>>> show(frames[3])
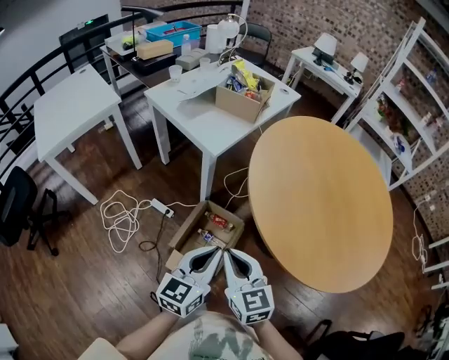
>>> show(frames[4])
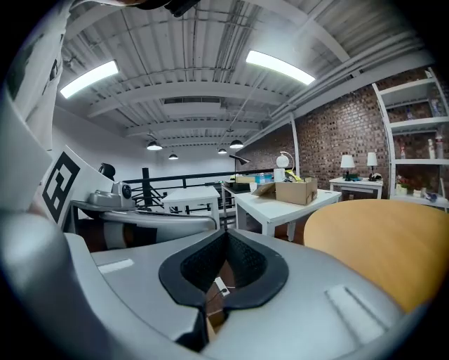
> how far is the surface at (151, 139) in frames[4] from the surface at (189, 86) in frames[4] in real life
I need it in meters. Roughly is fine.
4.1 metres
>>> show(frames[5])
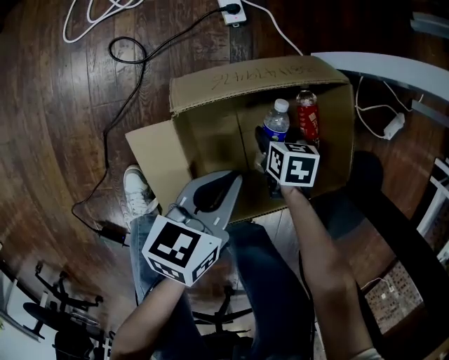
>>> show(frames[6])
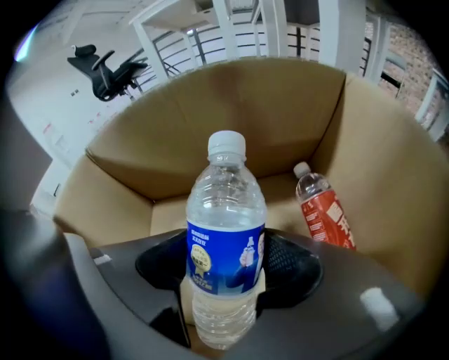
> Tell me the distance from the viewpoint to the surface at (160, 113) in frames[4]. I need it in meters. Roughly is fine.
2.6 metres
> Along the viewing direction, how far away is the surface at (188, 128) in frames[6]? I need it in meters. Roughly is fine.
0.1 metres
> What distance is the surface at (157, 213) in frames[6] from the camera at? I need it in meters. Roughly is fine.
0.2 metres
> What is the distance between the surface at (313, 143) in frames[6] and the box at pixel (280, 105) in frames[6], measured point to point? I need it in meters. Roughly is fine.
0.1 metres
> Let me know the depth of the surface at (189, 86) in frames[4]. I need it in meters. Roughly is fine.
1.7 metres
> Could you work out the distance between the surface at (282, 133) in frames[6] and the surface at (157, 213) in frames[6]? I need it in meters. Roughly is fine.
0.3 metres
